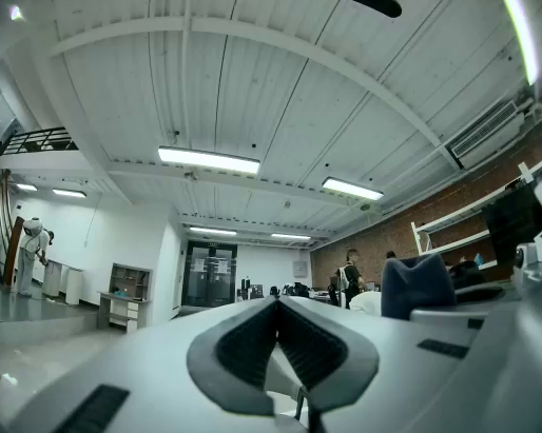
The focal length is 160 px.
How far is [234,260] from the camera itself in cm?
530.5

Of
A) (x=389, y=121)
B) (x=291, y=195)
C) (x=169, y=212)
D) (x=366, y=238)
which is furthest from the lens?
(x=366, y=238)

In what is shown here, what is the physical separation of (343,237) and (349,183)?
9.685 feet

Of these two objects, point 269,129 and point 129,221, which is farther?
point 129,221

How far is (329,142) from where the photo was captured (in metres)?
1.957

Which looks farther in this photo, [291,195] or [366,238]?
[366,238]

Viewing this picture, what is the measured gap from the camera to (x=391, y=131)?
1651mm

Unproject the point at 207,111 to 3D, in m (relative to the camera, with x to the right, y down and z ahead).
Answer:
(-0.719, -1.188, 1.526)

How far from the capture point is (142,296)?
2325 mm

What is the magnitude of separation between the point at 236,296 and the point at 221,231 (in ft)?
8.266

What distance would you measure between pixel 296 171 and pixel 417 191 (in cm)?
267.4

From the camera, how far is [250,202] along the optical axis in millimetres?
3518

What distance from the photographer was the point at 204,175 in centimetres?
241.7

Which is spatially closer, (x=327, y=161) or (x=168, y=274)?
(x=327, y=161)

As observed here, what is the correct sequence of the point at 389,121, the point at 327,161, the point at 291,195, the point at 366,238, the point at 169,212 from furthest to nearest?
the point at 366,238
the point at 169,212
the point at 291,195
the point at 327,161
the point at 389,121

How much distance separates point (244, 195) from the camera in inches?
126.48

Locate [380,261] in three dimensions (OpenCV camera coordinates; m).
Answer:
(2.662, 1.110, 3.336)

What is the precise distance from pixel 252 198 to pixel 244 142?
1484mm

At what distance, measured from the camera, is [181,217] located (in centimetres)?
396.4

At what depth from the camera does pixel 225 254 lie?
5.302 metres

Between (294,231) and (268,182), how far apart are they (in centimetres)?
253.0

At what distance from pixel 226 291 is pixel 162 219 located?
3.127m

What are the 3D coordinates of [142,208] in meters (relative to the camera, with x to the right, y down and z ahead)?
(-2.918, -0.195, 3.049)
